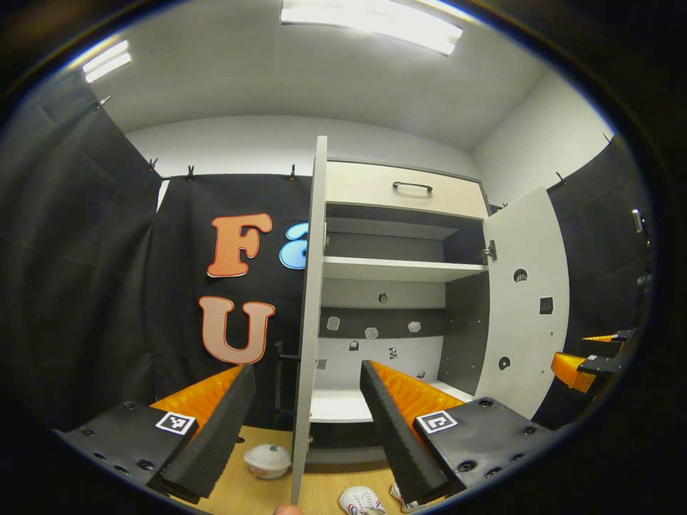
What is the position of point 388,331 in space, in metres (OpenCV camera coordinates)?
(0.165, 0.289, 0.750)

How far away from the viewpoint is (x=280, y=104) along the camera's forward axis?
1900mm

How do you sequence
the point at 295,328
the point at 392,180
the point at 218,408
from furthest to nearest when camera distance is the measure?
the point at 295,328
the point at 392,180
the point at 218,408

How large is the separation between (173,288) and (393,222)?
922 millimetres

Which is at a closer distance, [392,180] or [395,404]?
[395,404]

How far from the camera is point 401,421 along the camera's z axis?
0.077 m

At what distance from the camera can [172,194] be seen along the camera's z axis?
843mm

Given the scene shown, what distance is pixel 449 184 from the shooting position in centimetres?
61.1

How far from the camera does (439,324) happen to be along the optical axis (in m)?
0.775

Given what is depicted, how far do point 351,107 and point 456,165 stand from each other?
1.393m

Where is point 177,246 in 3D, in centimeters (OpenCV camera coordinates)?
(-72.7, -5.9, 81.6)

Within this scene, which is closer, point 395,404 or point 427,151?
point 395,404

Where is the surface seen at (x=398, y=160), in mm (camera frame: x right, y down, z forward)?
(601, -1115, 2118)

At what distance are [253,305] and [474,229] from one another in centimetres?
85.1

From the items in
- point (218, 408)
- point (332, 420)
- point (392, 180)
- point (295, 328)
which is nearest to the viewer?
point (218, 408)

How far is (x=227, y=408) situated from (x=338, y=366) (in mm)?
716

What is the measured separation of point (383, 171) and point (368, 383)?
0.590 metres

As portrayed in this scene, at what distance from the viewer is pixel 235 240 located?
34.42 inches

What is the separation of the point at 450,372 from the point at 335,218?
2.268 feet

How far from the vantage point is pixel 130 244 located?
2.101ft

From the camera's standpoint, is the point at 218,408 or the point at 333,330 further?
the point at 333,330

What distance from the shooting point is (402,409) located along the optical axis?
0.287ft

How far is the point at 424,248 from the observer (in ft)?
2.721
